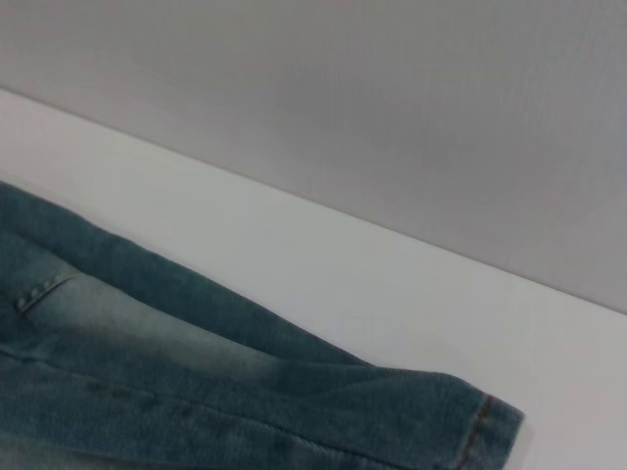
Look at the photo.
Which one is closer up, the grey wall at (392, 99) or the spot at (108, 176)?
=> the grey wall at (392, 99)
How far from the spot at (417, 188) is the grey wall at (392, 99)? Roughly is fine.
=> ~6 centimeters
Of the two, the spot at (527, 452) and the spot at (417, 188), which one is farther back?
=> the spot at (417, 188)
What depth does the camera see the spot at (424, 95) at? Roughly is fine.
=> ~27 centimeters
What's farther from the viewpoint: the spot at (128, 53) or the spot at (531, 16)?
=> the spot at (128, 53)
